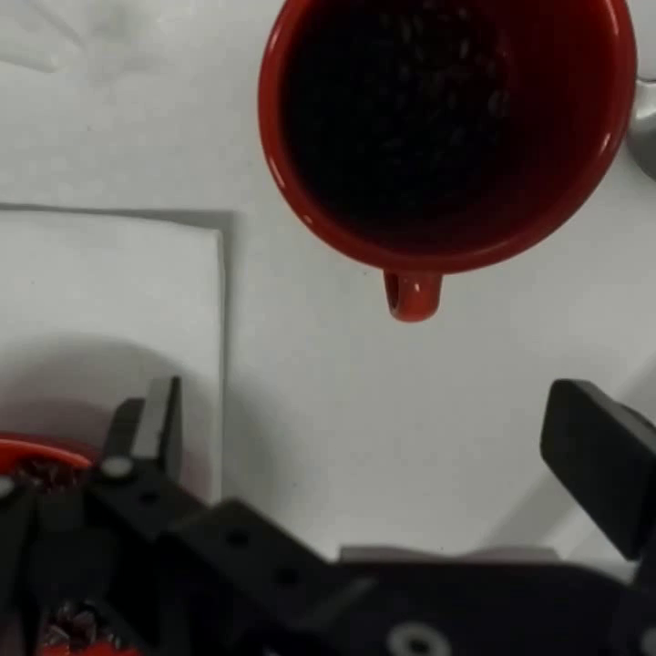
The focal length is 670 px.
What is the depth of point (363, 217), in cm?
22.7
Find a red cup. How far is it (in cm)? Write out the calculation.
Position in the image: (561, 173)
Edges: (266, 160), (612, 160)
Size in the image = 612 - 266 = 346 px
Physical size: about 8.8 cm
Depth = focal length * physical size / size in the image = 670 * 8.8 / 346 = 17.0 cm
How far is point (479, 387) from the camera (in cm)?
27.5
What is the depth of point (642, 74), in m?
0.227
